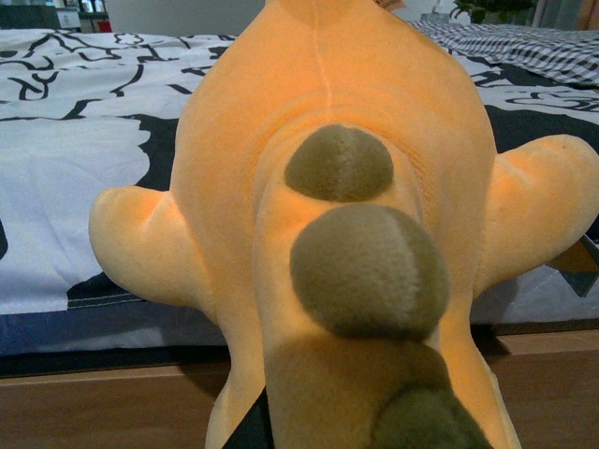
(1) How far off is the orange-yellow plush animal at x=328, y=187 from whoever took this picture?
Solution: 6.8 cm
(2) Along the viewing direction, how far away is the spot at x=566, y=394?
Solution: 27.4 cm
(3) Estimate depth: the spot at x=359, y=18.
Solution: 11.7 cm
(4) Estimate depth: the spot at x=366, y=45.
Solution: 11.3 cm
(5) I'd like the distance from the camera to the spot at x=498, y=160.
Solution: 12.8 cm
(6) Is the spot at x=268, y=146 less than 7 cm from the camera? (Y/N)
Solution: N
